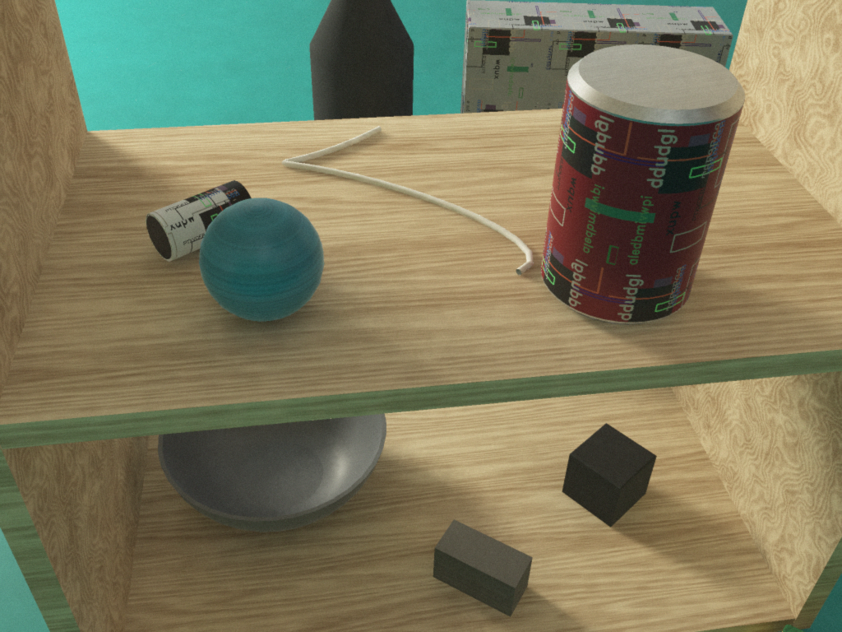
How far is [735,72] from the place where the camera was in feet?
1.878

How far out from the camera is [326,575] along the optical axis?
568 millimetres

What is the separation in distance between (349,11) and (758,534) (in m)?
0.498

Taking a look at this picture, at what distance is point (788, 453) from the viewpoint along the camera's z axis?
544mm

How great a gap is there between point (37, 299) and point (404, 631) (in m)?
0.301

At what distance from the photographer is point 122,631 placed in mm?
529

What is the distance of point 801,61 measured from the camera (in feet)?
1.633

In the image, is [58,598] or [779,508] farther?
[779,508]

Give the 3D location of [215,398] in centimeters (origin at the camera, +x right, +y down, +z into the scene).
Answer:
(-8.7, 3.5, 35.8)

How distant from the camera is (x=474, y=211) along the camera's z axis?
0.476 metres

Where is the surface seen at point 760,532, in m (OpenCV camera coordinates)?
(0.235, 0.150, 0.587)

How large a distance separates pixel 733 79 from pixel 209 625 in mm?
438

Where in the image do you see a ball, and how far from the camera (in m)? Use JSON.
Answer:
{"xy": [261, 259], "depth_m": 0.360}

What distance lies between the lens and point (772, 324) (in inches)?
15.91

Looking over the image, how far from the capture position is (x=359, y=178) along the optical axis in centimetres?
49.6

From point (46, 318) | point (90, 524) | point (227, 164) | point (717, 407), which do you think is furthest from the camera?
point (717, 407)

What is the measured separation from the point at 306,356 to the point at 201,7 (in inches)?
47.79
